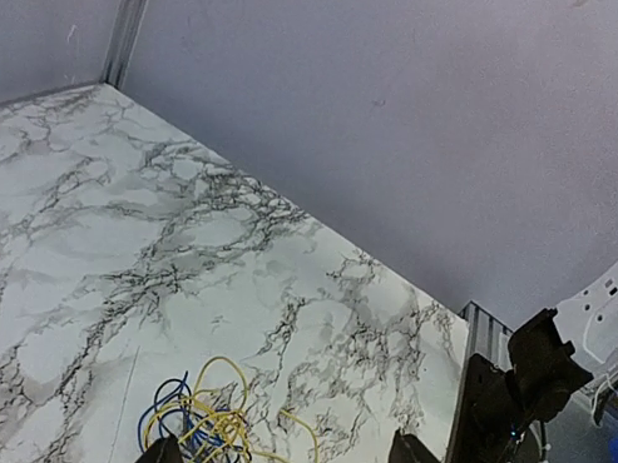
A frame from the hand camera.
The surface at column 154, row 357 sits 320 mm from the camera.
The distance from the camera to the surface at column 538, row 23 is 426 mm.
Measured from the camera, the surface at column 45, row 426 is 232 mm away.
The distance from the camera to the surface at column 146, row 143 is 550 mm.
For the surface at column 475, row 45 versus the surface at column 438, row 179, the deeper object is the surface at column 438, row 179.
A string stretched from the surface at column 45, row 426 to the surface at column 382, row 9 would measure 573 mm.
